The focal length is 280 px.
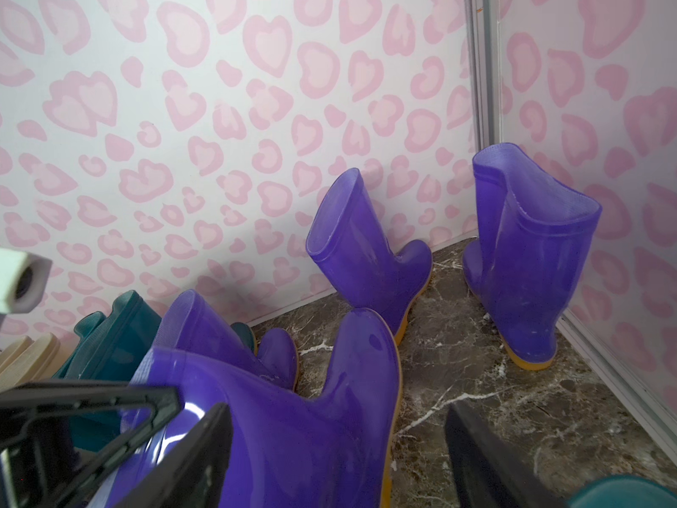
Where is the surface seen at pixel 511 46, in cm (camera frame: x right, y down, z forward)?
(25.0, -28.0, 41.5)

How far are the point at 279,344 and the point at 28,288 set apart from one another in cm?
39.8

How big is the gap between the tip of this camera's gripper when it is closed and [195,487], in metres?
0.043

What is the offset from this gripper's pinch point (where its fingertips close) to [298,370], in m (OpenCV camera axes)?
(-0.077, 0.161, 0.459)

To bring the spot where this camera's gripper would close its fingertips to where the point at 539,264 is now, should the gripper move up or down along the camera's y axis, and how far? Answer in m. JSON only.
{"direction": "up", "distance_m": 0.041}

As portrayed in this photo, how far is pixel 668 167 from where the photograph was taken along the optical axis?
279 millimetres

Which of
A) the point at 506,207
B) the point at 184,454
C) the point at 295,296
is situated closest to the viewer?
the point at 184,454

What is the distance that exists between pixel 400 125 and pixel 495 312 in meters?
0.332

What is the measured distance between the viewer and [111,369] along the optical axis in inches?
14.31

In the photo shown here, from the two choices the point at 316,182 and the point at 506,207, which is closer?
the point at 506,207

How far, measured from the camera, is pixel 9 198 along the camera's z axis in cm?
50.0

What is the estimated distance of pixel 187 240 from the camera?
590mm

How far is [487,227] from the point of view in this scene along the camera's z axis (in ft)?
1.198

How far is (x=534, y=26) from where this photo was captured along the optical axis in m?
0.366

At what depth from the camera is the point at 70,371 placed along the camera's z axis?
1.131 feet

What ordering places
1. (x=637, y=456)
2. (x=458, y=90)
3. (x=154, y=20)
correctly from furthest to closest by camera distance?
(x=458, y=90)
(x=154, y=20)
(x=637, y=456)

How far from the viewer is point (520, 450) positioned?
360 mm

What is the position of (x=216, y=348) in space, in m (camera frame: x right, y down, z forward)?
(-0.153, 0.110, 0.353)

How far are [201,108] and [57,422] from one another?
0.443 metres

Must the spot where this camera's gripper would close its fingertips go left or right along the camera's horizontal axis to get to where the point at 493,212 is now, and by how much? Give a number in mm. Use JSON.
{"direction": "right", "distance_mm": 187}

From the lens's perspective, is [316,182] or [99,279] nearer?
[316,182]

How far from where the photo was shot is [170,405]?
16.8cm

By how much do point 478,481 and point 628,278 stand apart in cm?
44.6

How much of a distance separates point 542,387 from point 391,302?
23.5cm

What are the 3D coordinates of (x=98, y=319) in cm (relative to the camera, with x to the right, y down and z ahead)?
(-36.4, 9.3, 42.5)

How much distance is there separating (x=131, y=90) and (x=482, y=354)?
2.211ft

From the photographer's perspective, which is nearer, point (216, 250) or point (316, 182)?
point (316, 182)
